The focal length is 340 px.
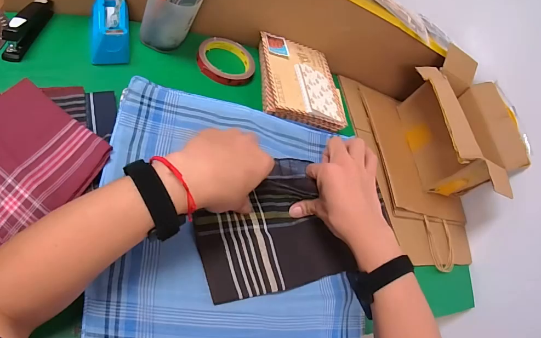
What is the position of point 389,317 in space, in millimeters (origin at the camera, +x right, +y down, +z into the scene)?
(126, 146, 306)

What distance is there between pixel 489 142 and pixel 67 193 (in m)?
0.752

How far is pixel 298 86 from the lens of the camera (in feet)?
1.740

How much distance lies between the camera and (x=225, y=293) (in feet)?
1.137

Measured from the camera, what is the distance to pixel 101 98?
0.403 meters

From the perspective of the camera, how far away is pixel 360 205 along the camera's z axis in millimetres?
384

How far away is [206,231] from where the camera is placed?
1.221 ft

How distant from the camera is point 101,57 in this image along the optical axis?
0.411 m

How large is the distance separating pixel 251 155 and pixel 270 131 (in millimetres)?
161

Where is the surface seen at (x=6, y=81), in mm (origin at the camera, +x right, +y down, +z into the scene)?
(-349, -136, 344)

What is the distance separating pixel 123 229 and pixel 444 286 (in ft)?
1.978

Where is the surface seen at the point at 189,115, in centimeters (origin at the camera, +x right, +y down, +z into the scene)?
(-10.5, -7.3, 43.7)

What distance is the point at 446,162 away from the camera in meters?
0.609

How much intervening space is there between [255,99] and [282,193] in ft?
0.556

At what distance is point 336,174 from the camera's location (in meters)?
0.402

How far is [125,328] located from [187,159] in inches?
6.98

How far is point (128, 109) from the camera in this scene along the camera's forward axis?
0.388 metres

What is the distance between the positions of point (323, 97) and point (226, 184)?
0.307 metres
